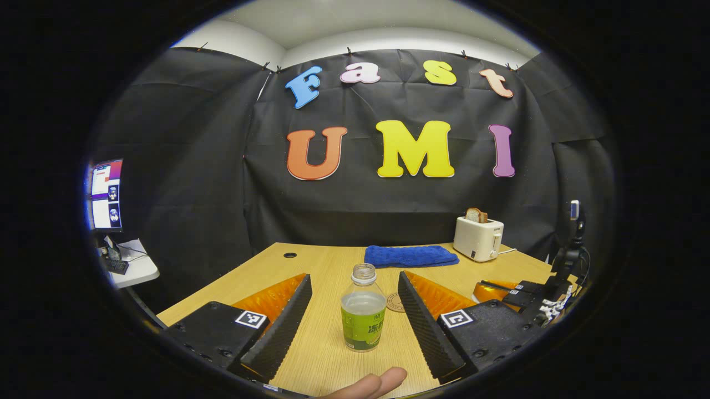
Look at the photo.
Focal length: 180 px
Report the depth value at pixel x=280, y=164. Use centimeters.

It's roughly 76.4 cm from the lens.

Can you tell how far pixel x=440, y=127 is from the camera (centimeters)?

I'd estimate 65.9 cm.

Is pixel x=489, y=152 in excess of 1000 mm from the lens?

no

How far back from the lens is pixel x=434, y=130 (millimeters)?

661 mm or so.

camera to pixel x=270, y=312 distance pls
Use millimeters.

It's about 81 mm away.

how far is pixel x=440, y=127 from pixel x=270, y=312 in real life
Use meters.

I get 0.854 m.

